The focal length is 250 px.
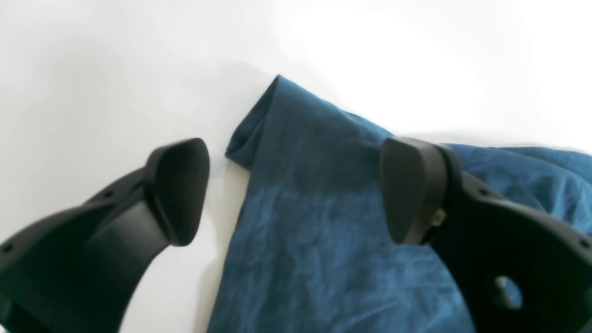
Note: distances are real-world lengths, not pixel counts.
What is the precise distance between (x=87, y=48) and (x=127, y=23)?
0.02 meters

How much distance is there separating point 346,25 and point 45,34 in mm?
137

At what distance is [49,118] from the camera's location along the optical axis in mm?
108

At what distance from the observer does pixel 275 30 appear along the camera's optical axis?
0.12 meters

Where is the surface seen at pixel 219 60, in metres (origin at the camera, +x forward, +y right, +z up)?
(0.118, -0.038, 0.051)

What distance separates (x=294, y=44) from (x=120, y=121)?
0.291 ft

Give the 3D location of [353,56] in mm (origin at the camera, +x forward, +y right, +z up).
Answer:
(129, 27, 58)

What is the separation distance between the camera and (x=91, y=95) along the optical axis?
11.0cm

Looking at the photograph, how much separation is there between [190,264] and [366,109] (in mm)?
119

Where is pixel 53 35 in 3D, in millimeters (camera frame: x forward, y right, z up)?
(107, -108, 58)

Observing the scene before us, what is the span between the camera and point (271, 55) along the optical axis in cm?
12.2

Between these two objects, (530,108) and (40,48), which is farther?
(530,108)

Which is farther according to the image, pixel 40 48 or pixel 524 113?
pixel 524 113

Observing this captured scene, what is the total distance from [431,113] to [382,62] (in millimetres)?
39

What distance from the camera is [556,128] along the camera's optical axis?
154mm

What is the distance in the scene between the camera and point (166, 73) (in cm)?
11.5

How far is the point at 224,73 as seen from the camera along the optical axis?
0.390ft

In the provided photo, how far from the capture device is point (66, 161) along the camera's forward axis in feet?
0.36

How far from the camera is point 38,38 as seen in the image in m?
0.11

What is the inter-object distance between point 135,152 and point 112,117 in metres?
0.02
